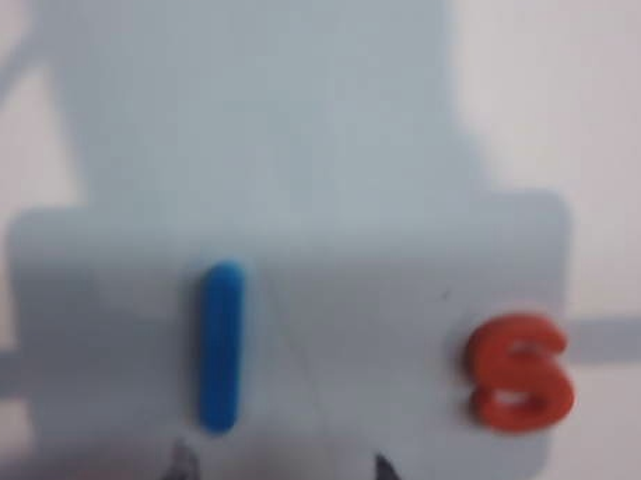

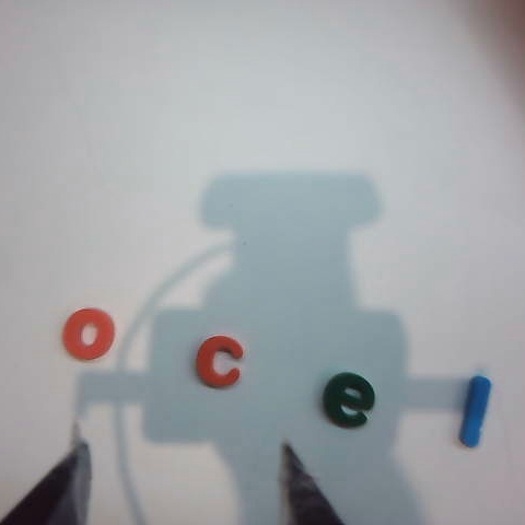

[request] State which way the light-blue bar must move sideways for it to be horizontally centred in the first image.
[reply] Right
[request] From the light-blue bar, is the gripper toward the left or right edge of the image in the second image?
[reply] Left
